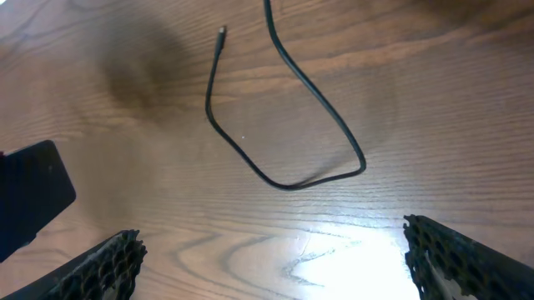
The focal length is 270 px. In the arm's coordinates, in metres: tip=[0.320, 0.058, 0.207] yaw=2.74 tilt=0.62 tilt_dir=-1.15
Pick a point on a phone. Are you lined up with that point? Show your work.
Phone: at (37, 192)
Spot straight below the gripper: (359, 178)
Gap right in the picture ≈ -0.269 m
Gap up in the picture ≈ -0.014 m
Picture right, in the arm's axes = (cos(yaw), sin(yaw)) = (cos(2.74), sin(2.74)) = (-0.920, 0.391)
Picture up, in the arm's axes = (-sin(yaw), cos(yaw)) = (-0.391, -0.920)
Move = gap right × picture right + gap up × picture up = -0.269 × (-0.920, 0.391) + (-0.014) × (-0.391, -0.920) = (0.253, -0.092) m
Goal = tip + move = (0.320, 0.058) + (0.253, -0.092) = (0.573, -0.034) m
Distance to move = √(0.253² + (-0.092)²) = 0.269 m
Lined up (within 0.02 m)? 0.269 ≥ 0.02, so no
